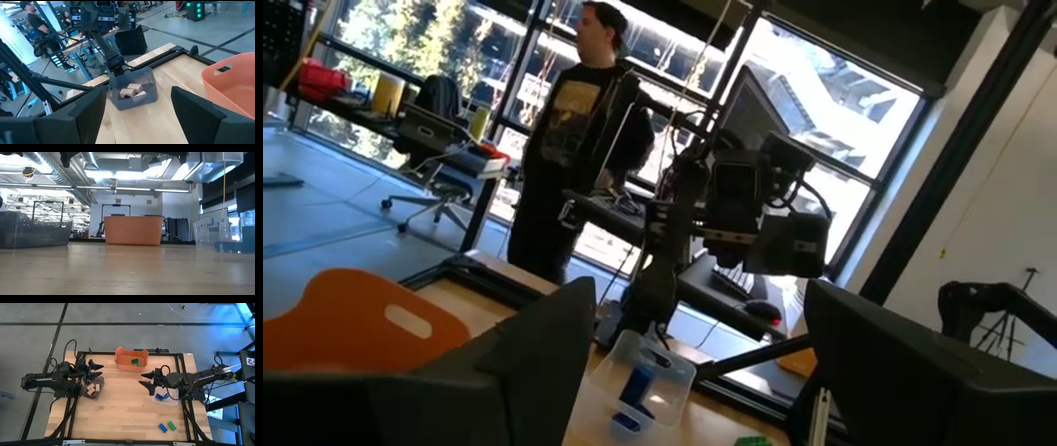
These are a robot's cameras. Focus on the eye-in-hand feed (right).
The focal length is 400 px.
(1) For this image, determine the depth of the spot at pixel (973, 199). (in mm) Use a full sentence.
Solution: Measured from the camera, the spot at pixel (973, 199) is 3168 millimetres away.
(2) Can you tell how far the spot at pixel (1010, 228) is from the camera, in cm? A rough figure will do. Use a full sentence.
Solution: The distance between the lens and the spot at pixel (1010, 228) is 318 centimetres.
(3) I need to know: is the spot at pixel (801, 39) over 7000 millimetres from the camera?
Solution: Nope
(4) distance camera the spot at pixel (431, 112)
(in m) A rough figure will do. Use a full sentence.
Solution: From where the picture was taken, the spot at pixel (431, 112) is about 2.05 metres away.
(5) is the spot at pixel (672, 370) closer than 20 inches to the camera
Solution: Nope
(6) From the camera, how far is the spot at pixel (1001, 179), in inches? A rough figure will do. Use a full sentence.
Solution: Measured from the camera, the spot at pixel (1001, 179) is 123 inches away.
